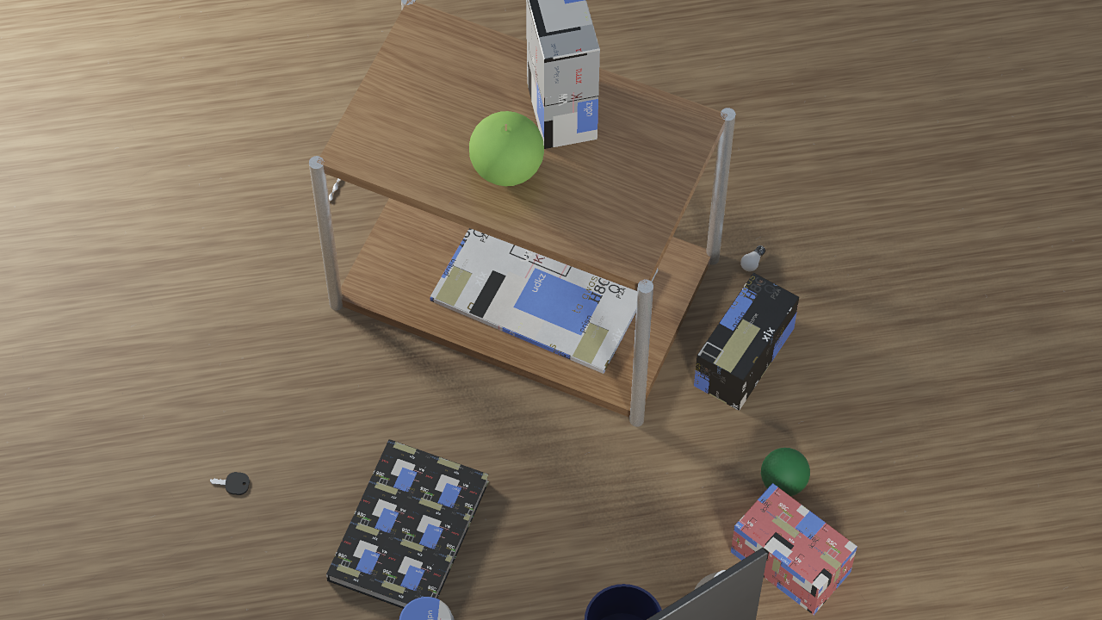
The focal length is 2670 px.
**Question:** How far off is the box near (795, 548) from whoever took this picture, in feet?
**Answer:** 9.8 feet

**Question:** Between the book near (407, 526) and the ball near (786, 470), what's the distance, in feet?
**Answer:** 1.4 feet

**Question:** The book near (407, 526) closer than 5 feet to the lens?
**Answer:** no

**Question:** From the camera, how far is the ball near (786, 470), in feet?
**Answer:** 10.0 feet

**Question:** Give the 3D distance separating the box near (795, 548) and the surface at (309, 499). In feet, please.
**Answer:** 1.9 feet

**Question:** Could you check if the surface at (500, 274) is closer to the camera than 23 feet?
**Answer:** yes

**Question:** Depth estimate for the surface at (164, 216), please. In feet, please.
**Answer:** 10.7 feet

